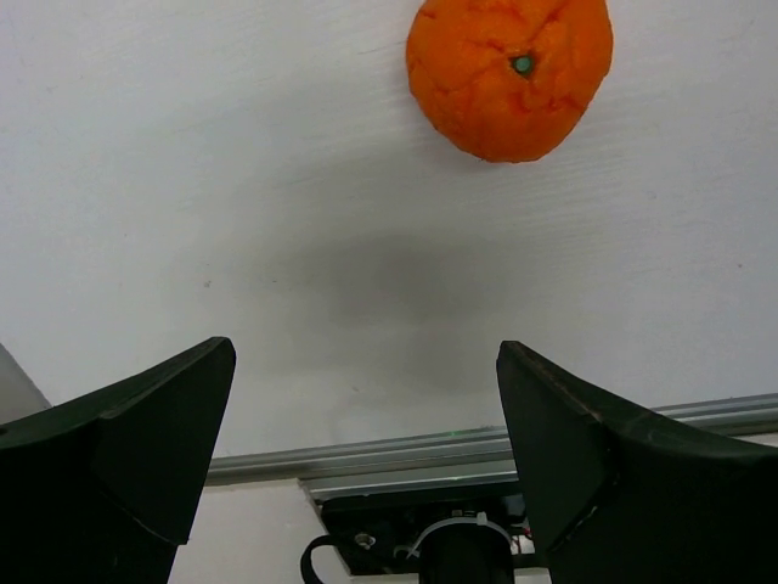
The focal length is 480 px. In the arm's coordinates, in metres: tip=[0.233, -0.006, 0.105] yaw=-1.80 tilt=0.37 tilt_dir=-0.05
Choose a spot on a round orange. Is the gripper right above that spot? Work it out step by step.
Round orange: at (509, 69)
Going straight down, the gripper lands at: (384, 233)
Error right in the image ≈ 0.041 m
Error up in the image ≈ 0.077 m
Image right, in the arm's axes = (cos(yaw), sin(yaw)) = (cos(-1.80), sin(-1.80)) = (-0.227, -0.974)
Image up, in the arm's axes = (-sin(yaw), cos(yaw)) = (0.974, -0.227)
Move = error right * image right + error up * image up = 0.041 * (-0.227, -0.974) + 0.077 * (0.974, -0.227) = (0.066, -0.057) m
Goal = tip + move = (0.233, -0.006) + (0.066, -0.057) = (0.299, -0.063) m
Length of the move = sqrt(0.066^2 + (-0.057)^2) = 0.087 m
Lined up (within 0.02 m)? 0.087 >= 0.02, so no
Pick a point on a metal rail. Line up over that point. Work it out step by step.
Metal rail: at (486, 441)
Going straight down, the gripper lands at: (384, 233)
Error right in the image ≈ 0.065 m
Error up in the image ≈ -0.142 m
Image right, in the arm's axes = (cos(yaw), sin(yaw)) = (cos(-1.80), sin(-1.80)) = (-0.227, -0.974)
Image up, in the arm's axes = (-sin(yaw), cos(yaw)) = (0.974, -0.227)
Move = error right * image right + error up * image up = 0.065 * (-0.227, -0.974) + (-0.142) * (0.974, -0.227) = (-0.153, -0.031) m
Goal = tip + move = (0.233, -0.006) + (-0.153, -0.031) = (0.080, -0.037) m
Length of the move = sqrt((-0.153)^2 + (-0.031)^2) = 0.156 m
Lined up before moving (within 0.02 m)? 0.156 >= 0.02, so no
